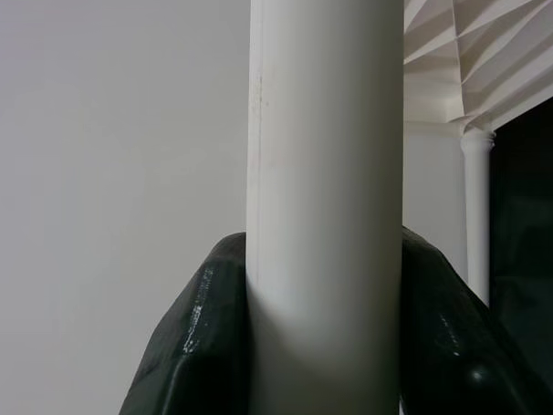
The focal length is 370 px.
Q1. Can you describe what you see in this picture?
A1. A smooth white cylinder stands upright between two dark, shiny gripper fingers, with a plain pale surface on the left and a white ribbed structure with a thinner post on the right.

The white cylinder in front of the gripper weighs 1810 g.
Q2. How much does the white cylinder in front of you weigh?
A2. The white cylinder weighs 1810 g.

Q3. what depth is pixel (391, 87) at
Reply in plain English.
A3. Looks like 0.069 meters.

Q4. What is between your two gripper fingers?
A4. A white cylinder

Q5. How far from the camera would you say pixel (456, 302) is? Reply in plain English.
A5. The camera is 0.062 meters from pixel (456, 302).

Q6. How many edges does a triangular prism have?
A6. Nine edges

Q7. Estimate the camera's range to the white round leg at (324, 174). Reply in plain English.
A7. Its depth is about 0.065 meters.

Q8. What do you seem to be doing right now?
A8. I seem to be gripping or lining up with a white cylindrical part, possibly a furniture leg.

